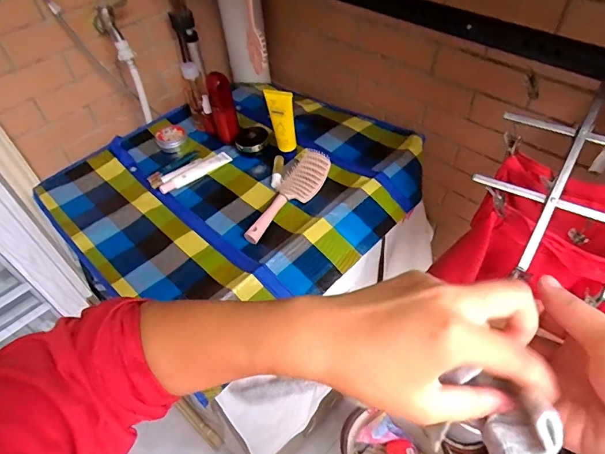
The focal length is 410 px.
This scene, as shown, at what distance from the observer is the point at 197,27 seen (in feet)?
3.496

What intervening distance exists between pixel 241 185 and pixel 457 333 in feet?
2.302

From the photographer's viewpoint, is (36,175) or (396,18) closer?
(396,18)

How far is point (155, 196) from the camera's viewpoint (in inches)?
33.54

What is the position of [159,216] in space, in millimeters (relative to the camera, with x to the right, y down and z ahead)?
(-286, -21, 813)

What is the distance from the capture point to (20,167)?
1013 millimetres

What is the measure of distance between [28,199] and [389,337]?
1.168 m

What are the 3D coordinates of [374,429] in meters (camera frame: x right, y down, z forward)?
(0.192, 0.538, 1.082)

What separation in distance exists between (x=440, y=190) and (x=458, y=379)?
863mm

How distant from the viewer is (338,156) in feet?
2.978

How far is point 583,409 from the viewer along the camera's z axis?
0.221 metres

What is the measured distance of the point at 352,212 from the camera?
2.501 feet

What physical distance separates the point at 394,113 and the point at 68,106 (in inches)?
31.82

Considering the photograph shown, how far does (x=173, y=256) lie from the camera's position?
738mm

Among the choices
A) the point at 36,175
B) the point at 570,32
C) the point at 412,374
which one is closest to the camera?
the point at 412,374

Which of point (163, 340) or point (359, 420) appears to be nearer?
point (163, 340)

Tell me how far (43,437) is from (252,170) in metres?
0.722

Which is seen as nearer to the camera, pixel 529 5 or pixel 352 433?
pixel 529 5

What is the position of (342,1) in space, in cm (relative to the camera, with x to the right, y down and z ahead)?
(9.3, -52.5, 94.8)

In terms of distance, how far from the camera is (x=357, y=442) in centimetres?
112.7

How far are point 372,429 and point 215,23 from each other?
3.924 ft

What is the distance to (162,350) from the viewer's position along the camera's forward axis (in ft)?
0.891

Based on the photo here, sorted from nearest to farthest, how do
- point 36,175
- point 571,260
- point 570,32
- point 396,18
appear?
point 571,260, point 570,32, point 396,18, point 36,175
